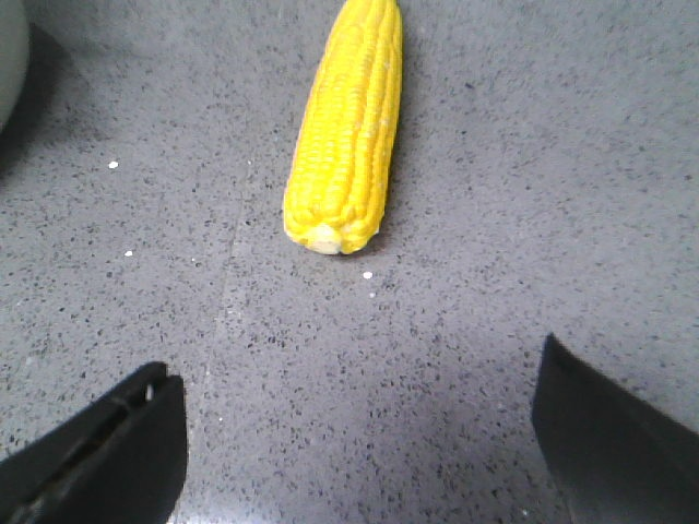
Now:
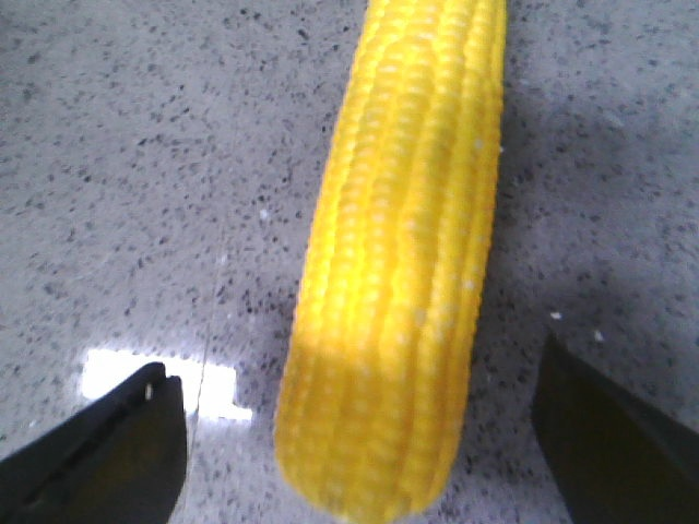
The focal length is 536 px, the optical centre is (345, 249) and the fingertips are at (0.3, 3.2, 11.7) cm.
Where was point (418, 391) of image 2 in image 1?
[357, 156]
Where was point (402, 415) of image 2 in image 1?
[349, 165]
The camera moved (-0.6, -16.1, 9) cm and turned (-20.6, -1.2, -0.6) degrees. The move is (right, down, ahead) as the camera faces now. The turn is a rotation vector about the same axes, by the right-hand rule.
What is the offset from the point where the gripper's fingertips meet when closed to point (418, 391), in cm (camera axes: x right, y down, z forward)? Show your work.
Same point in image 1: (357, 156)
Lens distortion: small
Corrected for the turn = (357, 156) rotated by (20.6, 1.2, 0.6) degrees = (373, -66)
Shift in y = -66 - 391 = -457 px
Pixels from centre = -66 - 249 = -315 px
Depth = (focal length × move down - pixels from centre × move ahead) / shift = (536 × (-16.1) - (-315) × 9) / (-457) = (-8629.6 - (-2835)) / (-457) = -5794.6 / (-457) = 12.7 cm
Right of the camera = (x - centre x) × depth / focal length = (418 - 345) × 12.7 / 536 = 1.7 cm
Down from the camera = (y - centre y) × depth / focal length = (391 - 249) × 12.7 / 536 = 3.4 cm
Offset = (right, down, depth) - fingertips = (1.7, 3.4, 12.7) - (0.3, 3.2, 11.7) = (1.4, 0.2, 1.0) cm
Would closing now pinch that exact spot? maybe
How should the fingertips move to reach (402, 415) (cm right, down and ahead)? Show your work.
Same point in image 1: (349, 165)
Lens distortion: small
Corrected for the turn = (349, 165) rotated by (20.6, 1.2, 0.6) degrees = (364, -54)
Shift in y = -54 - 415 = -469 px
Pixels from centre = -54 - 249 = -303 px
Depth = (focal length × move down - pixels from centre × move ahead) / shift = (536 × (-16.1) - (-303) × 9) / (-469) = (-8629.6 - (-2727)) / (-469) = -5902.6 / (-469) = 12.6 cm
Right of the camera = (x - centre x) × depth / focal length = (402 - 345) × 12.6 / 536 = 1.3 cm
Down from the camera = (y - centre y) × depth / focal length = (415 - 249) × 12.6 / 536 = 3.9 cm
Offset = (right, down, depth) - fingertips = (1.3, 3.9, 12.6) - (0.3, 3.2, 11.7) = (1.0, 0.7, 0.9) cm
Would closing now pinch that exact spot? maybe
